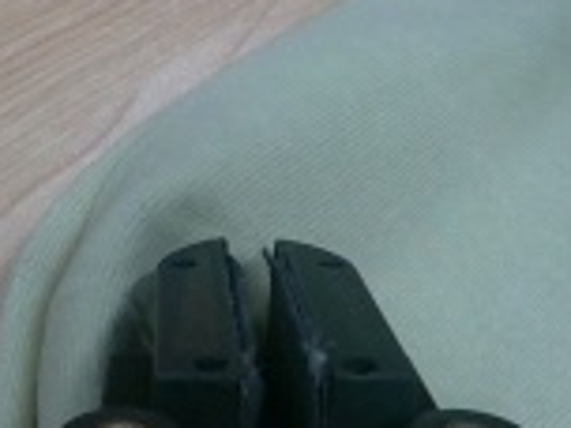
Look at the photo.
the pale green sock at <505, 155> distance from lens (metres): 0.118
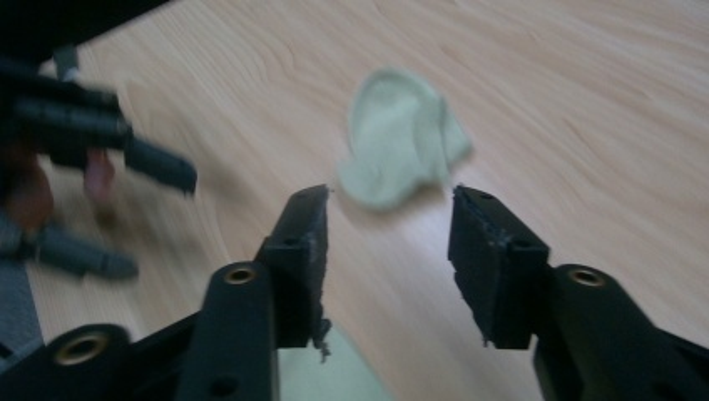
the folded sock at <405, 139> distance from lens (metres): 0.259
